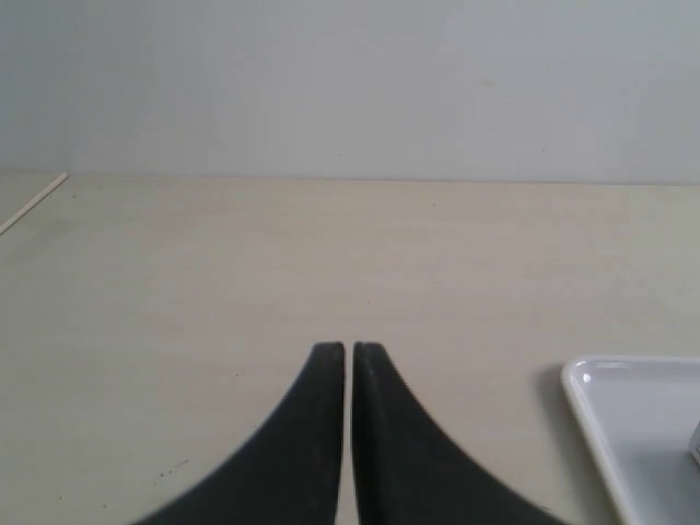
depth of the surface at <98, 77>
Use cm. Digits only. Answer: 61.6
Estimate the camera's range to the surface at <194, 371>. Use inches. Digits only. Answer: 15.3
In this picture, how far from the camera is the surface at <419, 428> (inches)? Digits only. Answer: 3.2
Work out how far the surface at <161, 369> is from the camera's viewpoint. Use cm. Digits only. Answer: 39.0
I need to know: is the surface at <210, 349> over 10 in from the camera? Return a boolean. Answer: true
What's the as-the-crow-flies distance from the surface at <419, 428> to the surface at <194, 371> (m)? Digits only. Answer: 0.335
